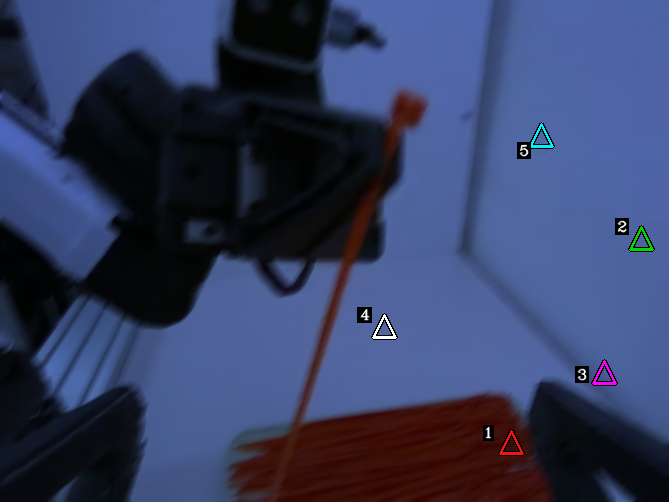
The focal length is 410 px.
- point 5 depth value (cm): 68.1
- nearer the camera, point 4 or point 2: point 2
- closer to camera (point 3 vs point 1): point 1
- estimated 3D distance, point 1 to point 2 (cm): 30.5
